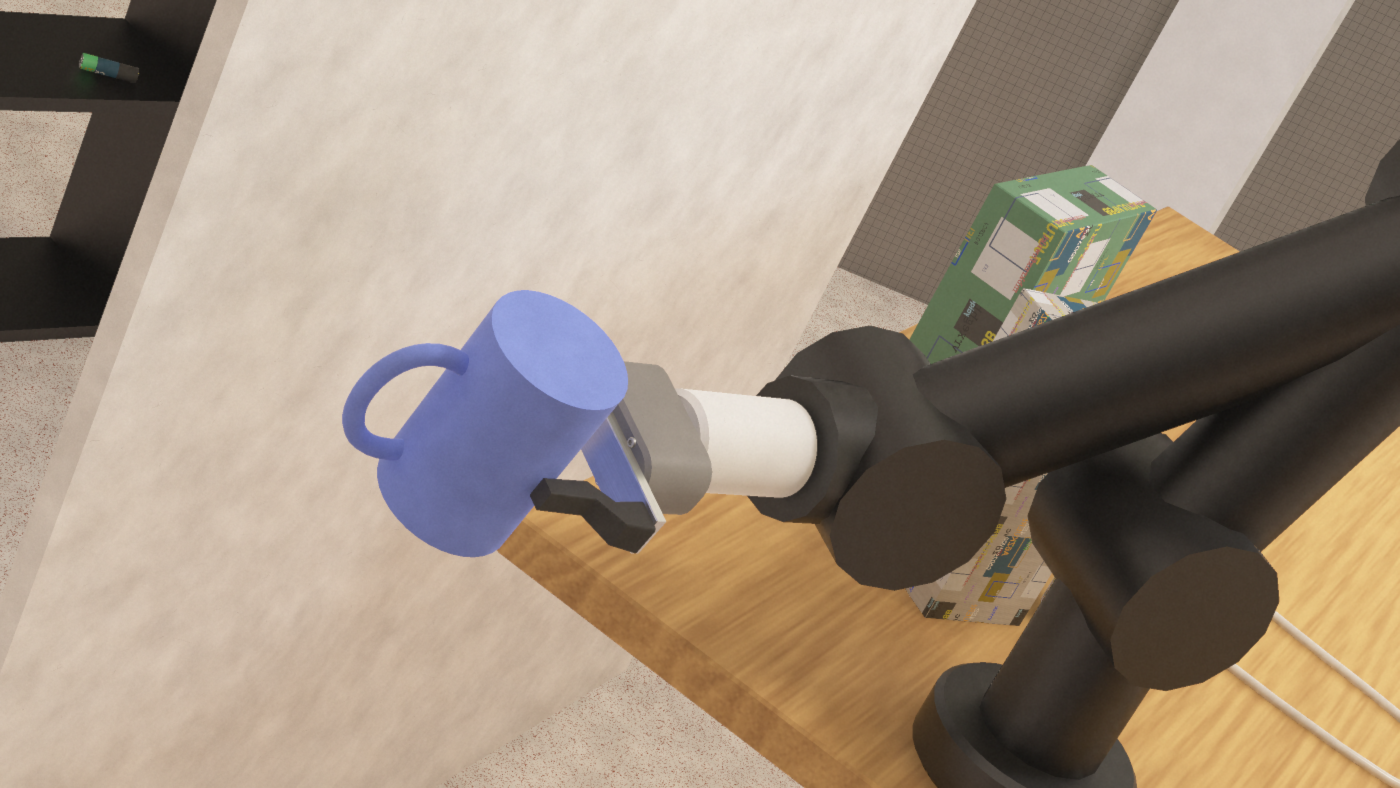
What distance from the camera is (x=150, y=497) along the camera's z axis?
5.184ft

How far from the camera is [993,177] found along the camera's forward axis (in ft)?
13.11

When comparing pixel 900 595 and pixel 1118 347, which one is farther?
pixel 900 595

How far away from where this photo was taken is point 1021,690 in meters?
1.26

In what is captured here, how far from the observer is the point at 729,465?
1.13 m

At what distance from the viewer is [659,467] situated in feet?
3.55

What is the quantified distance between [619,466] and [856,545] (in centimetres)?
16.3

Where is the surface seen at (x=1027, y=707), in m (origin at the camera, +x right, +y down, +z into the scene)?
(0.175, 0.168, 1.261)

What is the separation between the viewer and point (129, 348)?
4.748ft

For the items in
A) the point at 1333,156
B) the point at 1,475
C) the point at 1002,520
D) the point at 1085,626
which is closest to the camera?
the point at 1085,626

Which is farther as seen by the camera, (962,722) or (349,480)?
(349,480)

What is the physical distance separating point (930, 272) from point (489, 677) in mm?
1872

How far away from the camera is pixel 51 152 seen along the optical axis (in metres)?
3.23

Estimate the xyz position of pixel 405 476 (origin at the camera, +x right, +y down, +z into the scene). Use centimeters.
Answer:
(-13.2, 3.7, 105.5)

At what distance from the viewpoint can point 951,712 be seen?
4.200 ft

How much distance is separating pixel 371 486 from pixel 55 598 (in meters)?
0.36

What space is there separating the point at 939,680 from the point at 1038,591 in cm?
16.9
